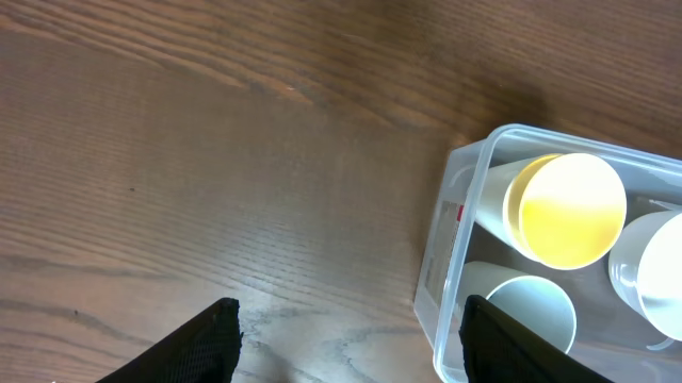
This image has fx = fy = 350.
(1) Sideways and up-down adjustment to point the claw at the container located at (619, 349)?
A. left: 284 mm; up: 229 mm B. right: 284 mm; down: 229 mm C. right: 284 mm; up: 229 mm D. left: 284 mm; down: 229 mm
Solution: B
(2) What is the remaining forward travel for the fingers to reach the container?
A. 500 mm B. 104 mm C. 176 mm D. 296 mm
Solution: C
